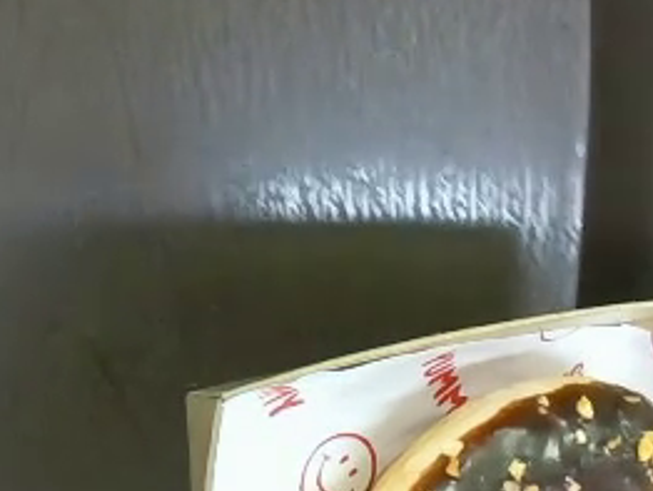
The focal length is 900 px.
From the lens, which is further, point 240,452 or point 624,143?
point 624,143

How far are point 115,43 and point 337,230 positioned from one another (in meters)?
0.076

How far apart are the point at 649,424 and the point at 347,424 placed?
70mm

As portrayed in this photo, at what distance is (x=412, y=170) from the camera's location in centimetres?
24.5

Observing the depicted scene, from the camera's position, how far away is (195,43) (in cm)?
22.9

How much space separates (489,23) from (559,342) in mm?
100

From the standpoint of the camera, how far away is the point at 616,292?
0.249 metres

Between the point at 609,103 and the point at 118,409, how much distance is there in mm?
161

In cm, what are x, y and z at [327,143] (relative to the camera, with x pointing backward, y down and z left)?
(-23.9, -2.7, -0.1)

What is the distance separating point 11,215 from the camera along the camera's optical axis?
22.5 cm

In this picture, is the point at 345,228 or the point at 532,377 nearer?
the point at 532,377

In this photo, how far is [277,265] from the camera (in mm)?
241

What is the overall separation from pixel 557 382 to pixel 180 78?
0.121 metres

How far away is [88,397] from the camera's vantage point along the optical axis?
0.771 feet

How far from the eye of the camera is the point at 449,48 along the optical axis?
0.795 feet

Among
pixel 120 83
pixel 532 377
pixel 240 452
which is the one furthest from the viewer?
pixel 120 83

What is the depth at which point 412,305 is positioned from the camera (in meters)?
0.250

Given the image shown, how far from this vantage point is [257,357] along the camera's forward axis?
24.3 centimetres

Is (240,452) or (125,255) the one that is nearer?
(240,452)

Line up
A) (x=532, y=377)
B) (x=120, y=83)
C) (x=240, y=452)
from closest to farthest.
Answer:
(x=240, y=452), (x=532, y=377), (x=120, y=83)

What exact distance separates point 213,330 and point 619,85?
13.2 cm

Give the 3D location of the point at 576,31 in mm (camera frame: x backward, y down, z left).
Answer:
(-248, -62, -72)

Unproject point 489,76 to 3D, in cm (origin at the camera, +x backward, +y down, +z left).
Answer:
(-24.5, -4.7, -4.5)
